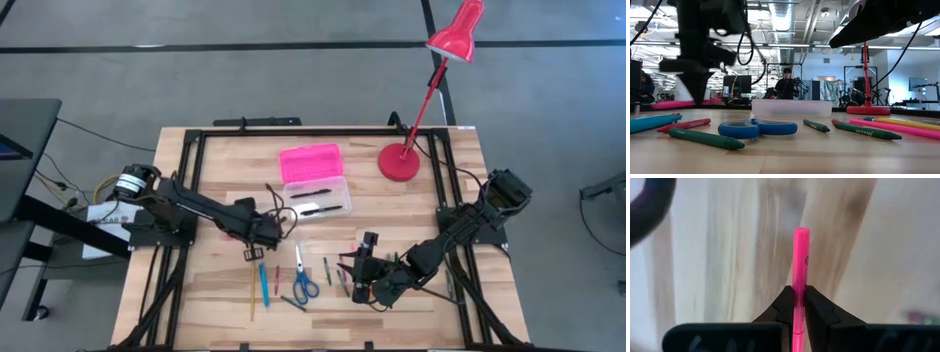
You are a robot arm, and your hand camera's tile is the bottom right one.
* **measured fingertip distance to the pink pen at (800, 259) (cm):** 2.8
